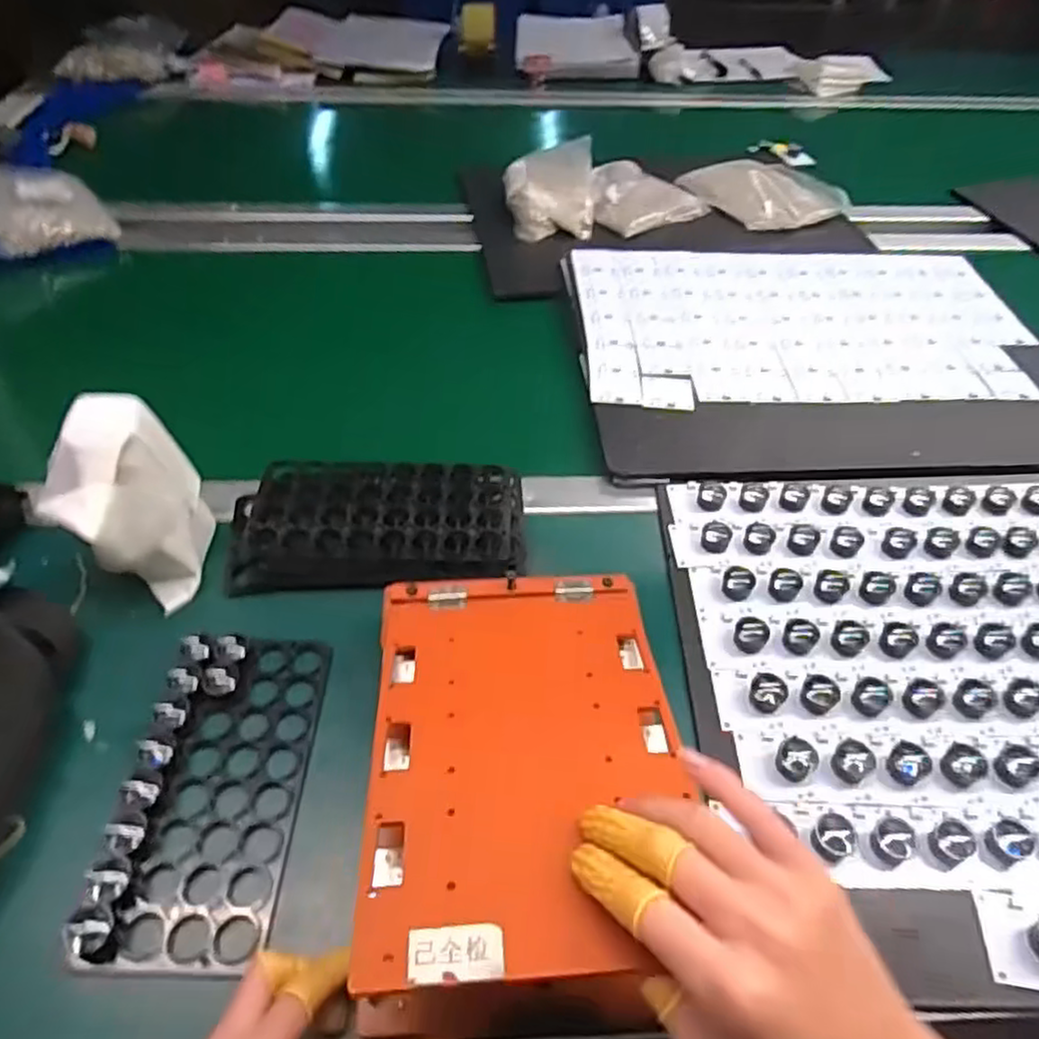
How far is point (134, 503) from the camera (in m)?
0.457
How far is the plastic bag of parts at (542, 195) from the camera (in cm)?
92.3
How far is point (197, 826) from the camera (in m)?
0.406
